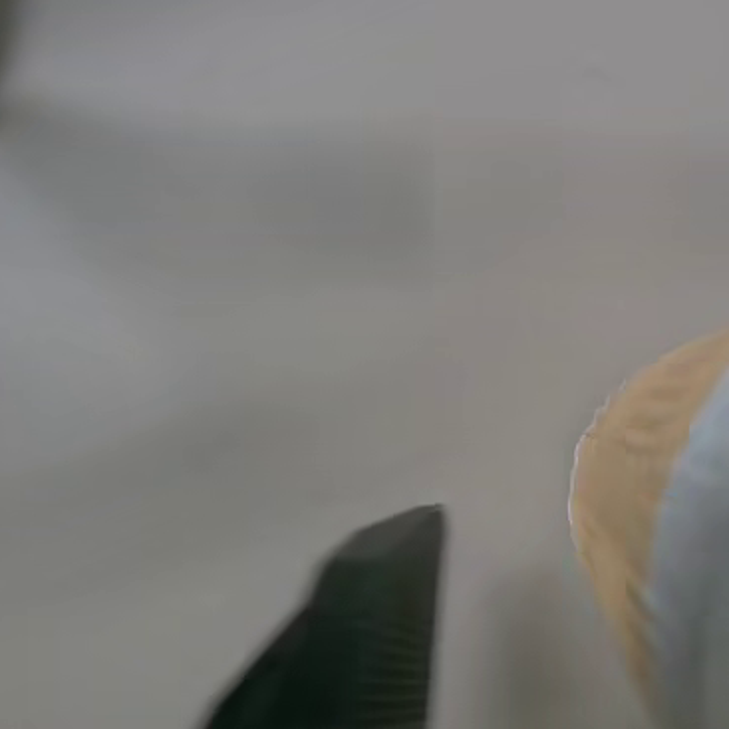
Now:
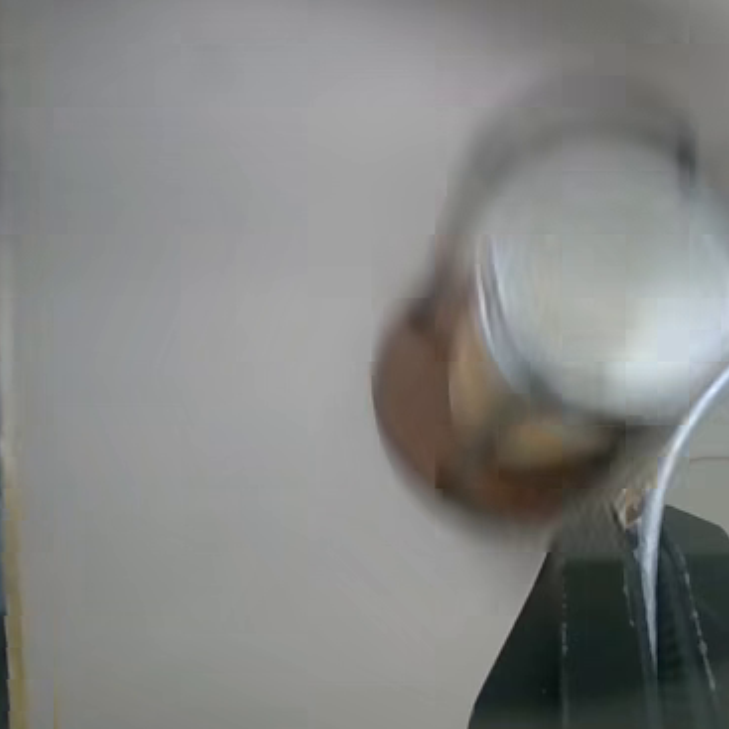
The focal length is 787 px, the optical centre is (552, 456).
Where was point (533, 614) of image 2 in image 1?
on the gripper
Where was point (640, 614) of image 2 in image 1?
on the gripper
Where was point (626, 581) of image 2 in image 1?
on the gripper
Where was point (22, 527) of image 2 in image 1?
out of view
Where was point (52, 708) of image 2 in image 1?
out of view
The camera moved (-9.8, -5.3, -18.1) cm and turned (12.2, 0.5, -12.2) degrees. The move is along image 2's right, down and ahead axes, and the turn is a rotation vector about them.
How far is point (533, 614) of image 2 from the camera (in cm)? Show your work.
Same point in image 1: it moves with the camera, so can't triangulate
Depth ≈ 7.0 cm
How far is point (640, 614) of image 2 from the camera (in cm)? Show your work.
Same point in image 1: it moves with the camera, so can't triangulate
Depth ≈ 6.8 cm
